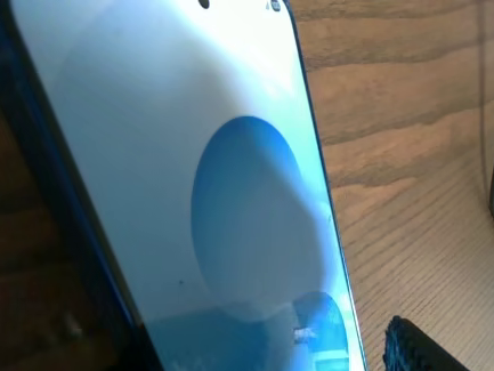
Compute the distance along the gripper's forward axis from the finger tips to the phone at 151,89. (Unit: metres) 0.007 m
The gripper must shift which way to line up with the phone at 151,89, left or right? Left
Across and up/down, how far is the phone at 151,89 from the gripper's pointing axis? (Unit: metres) Left 0.028 m; up 0.060 m
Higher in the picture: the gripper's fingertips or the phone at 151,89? The phone at 151,89
